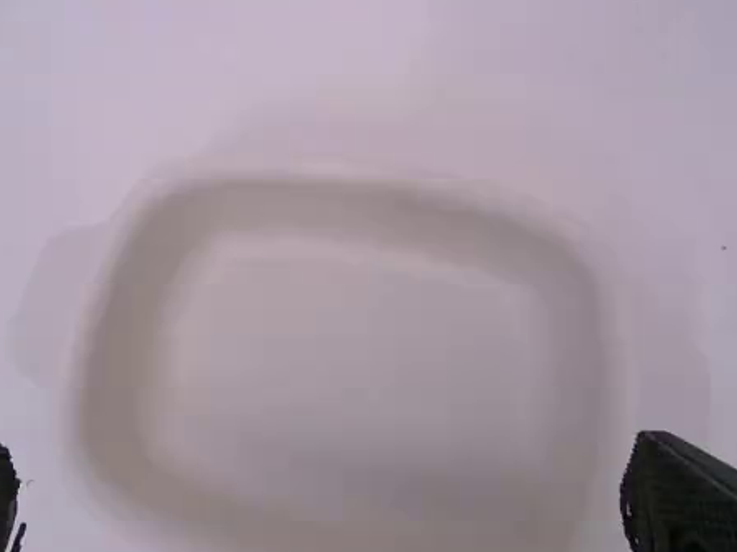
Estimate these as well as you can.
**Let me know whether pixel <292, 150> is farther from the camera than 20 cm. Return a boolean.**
true

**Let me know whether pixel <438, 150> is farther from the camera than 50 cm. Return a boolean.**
false

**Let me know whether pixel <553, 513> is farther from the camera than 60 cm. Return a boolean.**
false

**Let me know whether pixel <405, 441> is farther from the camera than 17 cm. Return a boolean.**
true

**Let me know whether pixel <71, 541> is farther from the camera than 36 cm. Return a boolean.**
false

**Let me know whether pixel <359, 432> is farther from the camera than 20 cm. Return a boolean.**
true

